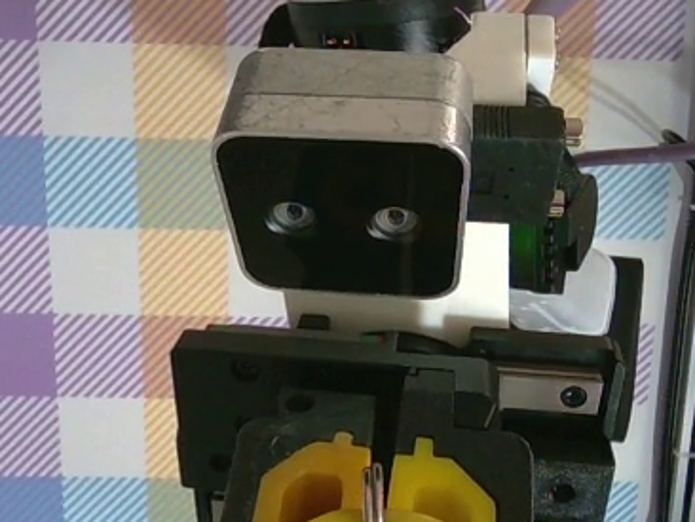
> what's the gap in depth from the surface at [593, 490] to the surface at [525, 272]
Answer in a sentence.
The distance from the camera to the surface at [525, 272] exceeds that to the surface at [593, 490] by 11 cm.
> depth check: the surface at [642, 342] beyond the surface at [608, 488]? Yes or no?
Yes.
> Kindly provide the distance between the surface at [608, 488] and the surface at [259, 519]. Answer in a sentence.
A straight line from the surface at [608, 488] to the surface at [259, 519] would be 8 cm long.
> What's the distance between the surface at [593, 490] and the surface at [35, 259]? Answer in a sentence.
A straight line from the surface at [593, 490] to the surface at [35, 259] would be 69 cm long.
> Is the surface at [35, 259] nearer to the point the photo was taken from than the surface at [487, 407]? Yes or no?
No.
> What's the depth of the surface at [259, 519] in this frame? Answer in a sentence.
The z-distance from the camera to the surface at [259, 519] is 13 cm.
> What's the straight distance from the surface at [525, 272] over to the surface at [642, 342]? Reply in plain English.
Straight-line distance, the surface at [525, 272] to the surface at [642, 342]: 55 cm.
